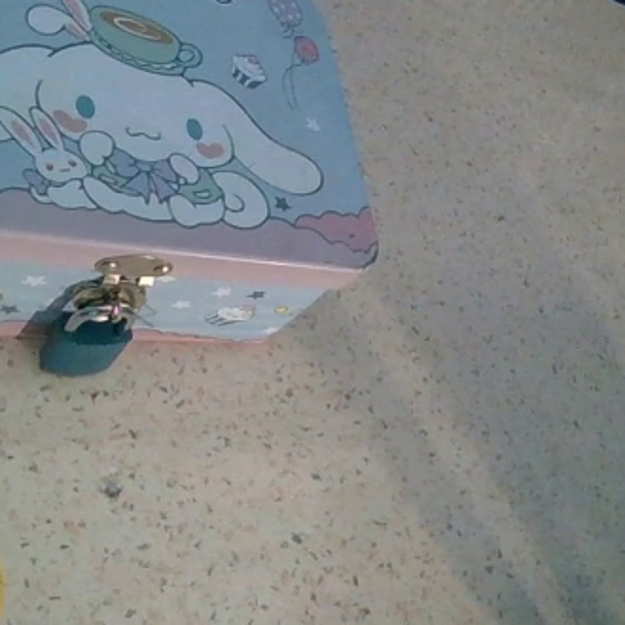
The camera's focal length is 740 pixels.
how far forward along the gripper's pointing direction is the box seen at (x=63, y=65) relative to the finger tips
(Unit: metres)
0.156 m
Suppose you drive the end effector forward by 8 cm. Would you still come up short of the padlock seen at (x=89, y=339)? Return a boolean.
true
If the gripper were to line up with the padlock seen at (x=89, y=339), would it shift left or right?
left
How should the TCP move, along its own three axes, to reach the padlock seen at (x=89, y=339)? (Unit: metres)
0.086 m to the left / 0.049 m down / 0.134 m forward
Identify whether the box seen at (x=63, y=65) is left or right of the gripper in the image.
left
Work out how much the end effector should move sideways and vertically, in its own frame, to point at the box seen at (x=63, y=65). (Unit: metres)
0.088 m to the left / 0.033 m up
